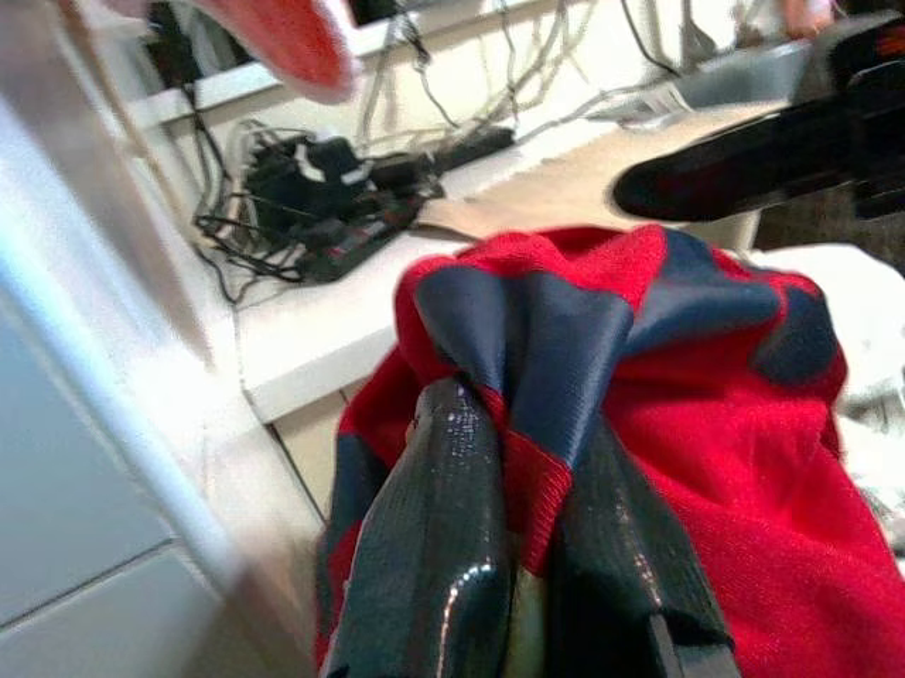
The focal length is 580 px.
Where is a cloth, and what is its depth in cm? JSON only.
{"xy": [736, 425], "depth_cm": 11.7}
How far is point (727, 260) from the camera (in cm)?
13.4
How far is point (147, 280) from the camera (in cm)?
30.7
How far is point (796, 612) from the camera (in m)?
0.09
